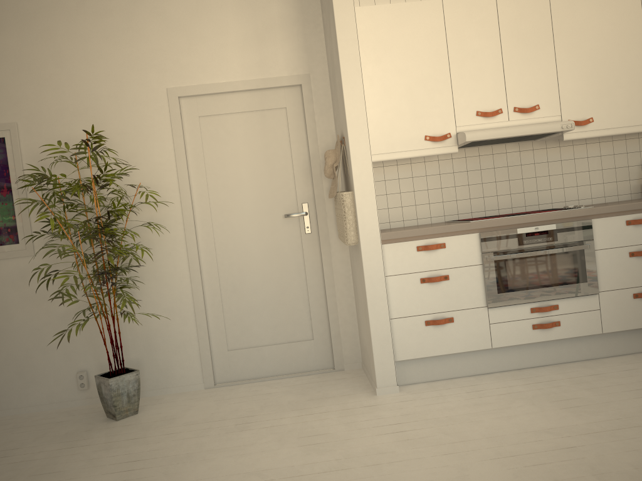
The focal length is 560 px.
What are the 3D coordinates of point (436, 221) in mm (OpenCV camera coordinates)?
(793, -104, 3833)

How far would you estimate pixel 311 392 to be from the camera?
342 centimetres

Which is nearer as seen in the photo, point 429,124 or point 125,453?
point 125,453

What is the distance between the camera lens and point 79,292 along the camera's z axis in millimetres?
3686

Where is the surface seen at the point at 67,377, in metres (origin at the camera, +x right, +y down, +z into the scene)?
(-1.69, 0.94, 3.70)

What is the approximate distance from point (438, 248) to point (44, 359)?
2.67m

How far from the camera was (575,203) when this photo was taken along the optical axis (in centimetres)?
390

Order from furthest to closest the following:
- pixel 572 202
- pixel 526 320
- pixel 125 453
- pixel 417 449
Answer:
pixel 572 202
pixel 526 320
pixel 125 453
pixel 417 449

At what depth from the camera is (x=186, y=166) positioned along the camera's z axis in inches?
146

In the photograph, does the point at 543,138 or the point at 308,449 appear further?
the point at 543,138

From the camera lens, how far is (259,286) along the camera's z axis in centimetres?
380

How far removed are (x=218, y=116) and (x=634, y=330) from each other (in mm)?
2989

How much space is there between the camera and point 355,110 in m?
3.17

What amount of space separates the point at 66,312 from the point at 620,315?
351 cm

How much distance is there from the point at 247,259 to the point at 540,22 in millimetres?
2434

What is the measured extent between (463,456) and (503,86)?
89.5 inches

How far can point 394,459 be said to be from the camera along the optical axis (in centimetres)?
237

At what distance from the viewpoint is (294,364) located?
3825mm

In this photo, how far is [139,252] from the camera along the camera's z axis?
12.2 ft

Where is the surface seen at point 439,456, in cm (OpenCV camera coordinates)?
(50, 93, 235)

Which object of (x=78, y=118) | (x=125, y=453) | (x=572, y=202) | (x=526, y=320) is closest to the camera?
(x=125, y=453)

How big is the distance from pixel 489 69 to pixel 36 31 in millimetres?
2930

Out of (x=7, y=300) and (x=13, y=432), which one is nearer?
(x=13, y=432)
